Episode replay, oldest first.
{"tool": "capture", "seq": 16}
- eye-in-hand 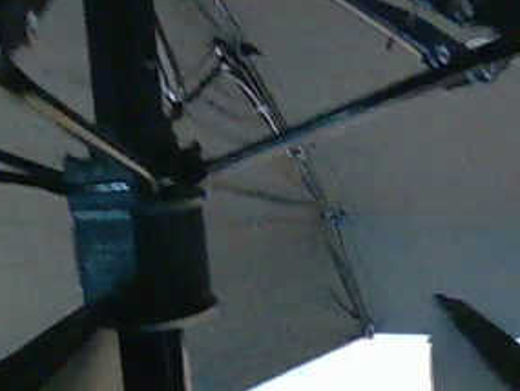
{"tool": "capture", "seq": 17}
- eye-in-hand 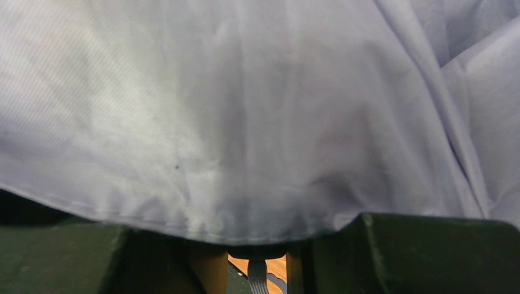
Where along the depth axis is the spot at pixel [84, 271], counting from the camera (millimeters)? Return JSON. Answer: {"value_mm": 30}
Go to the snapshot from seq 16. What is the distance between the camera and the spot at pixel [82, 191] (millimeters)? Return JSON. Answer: {"value_mm": 132}
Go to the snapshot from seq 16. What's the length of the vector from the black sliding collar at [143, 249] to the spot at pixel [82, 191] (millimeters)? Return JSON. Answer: {"value_mm": 14}
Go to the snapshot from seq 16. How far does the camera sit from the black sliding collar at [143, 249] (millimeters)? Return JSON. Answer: {"value_mm": 132}
